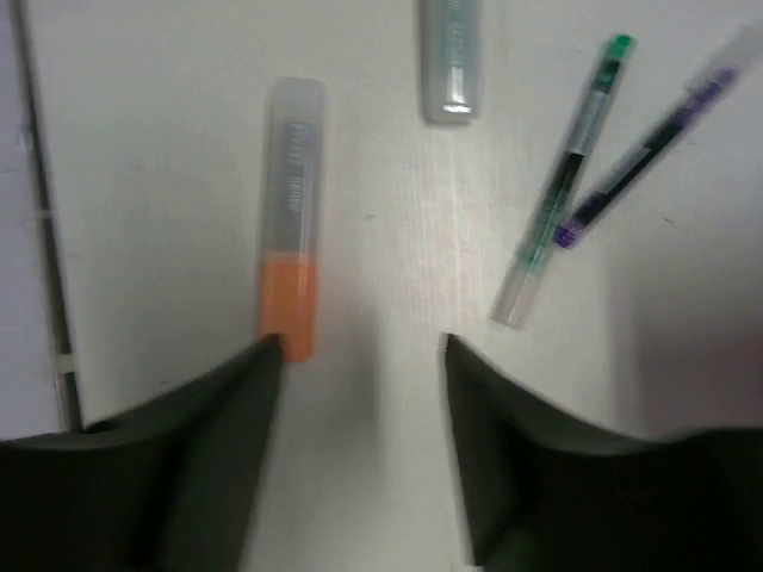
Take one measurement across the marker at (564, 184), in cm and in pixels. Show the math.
Physical size ≈ 14.3 cm
Edges: (504, 325), (628, 36)
Size in pixels = √((628 − 504)² + (325 − 36)²) = 314 px
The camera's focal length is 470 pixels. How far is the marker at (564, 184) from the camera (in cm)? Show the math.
Distance = focal length × physical size ÷ size in pixels = 470 × 14.3 ÷ 314 = 21.4 cm
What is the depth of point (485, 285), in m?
0.216
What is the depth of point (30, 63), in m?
0.193
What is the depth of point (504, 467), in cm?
7.8
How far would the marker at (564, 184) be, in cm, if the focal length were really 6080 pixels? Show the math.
Distance = focal length × physical size ÷ size in pixels = 6080 × 14.3 ÷ 314 = 276.9 cm
